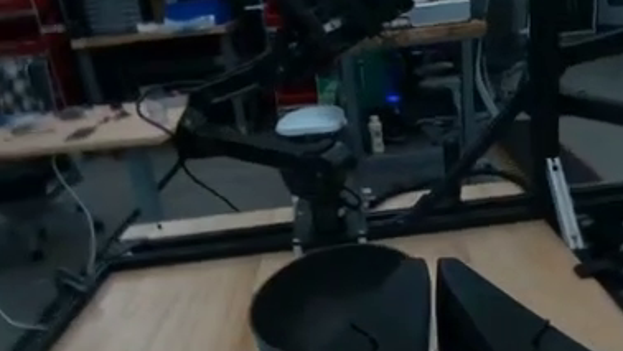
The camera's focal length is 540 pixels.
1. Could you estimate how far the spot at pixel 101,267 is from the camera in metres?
0.9 meters
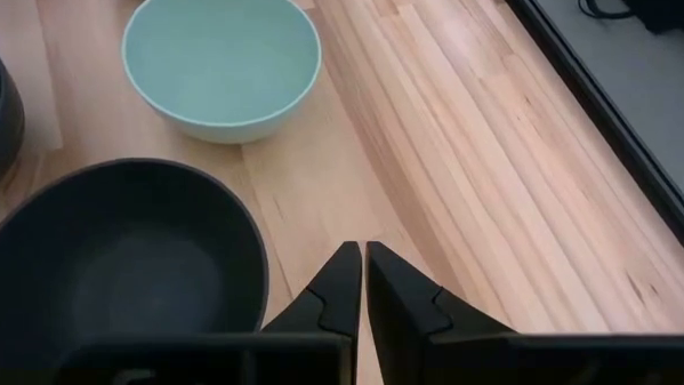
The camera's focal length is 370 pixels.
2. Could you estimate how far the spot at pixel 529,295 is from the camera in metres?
0.3 meters
